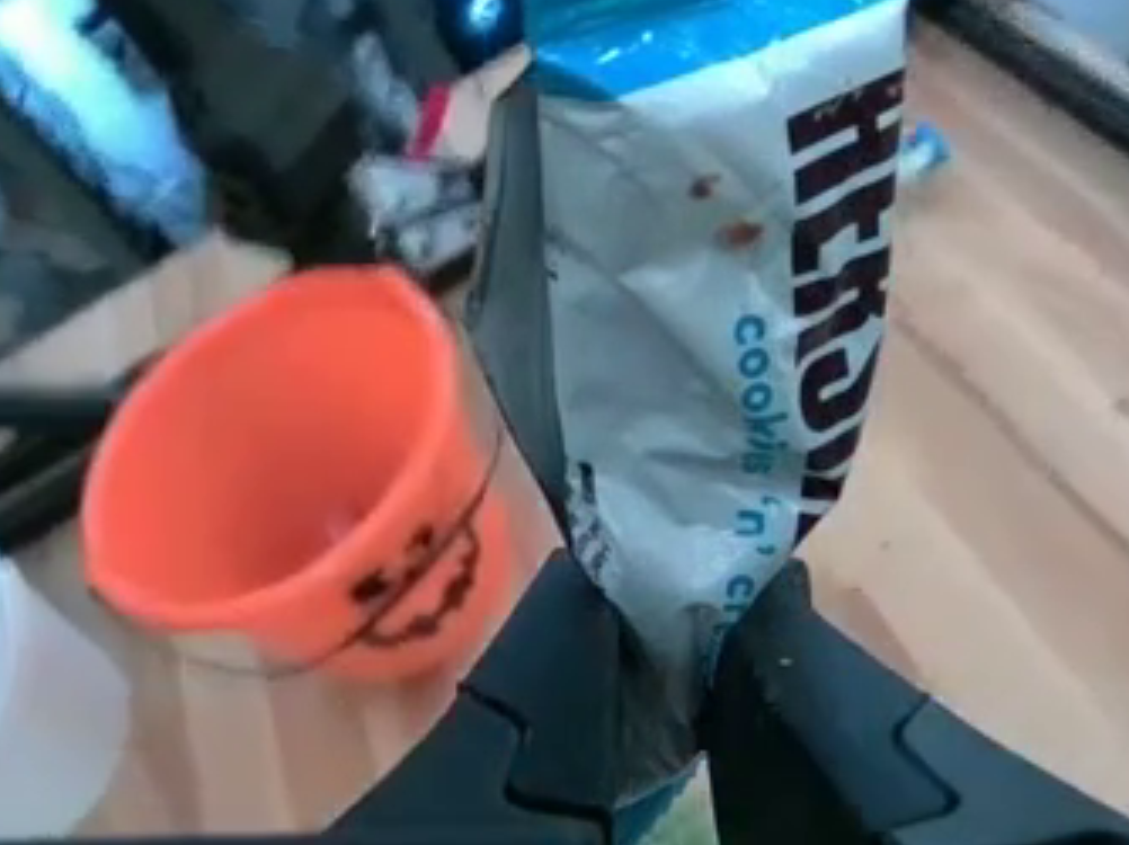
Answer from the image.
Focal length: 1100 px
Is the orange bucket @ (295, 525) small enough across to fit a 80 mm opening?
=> nope
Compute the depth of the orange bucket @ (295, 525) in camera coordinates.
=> about 53.6 cm
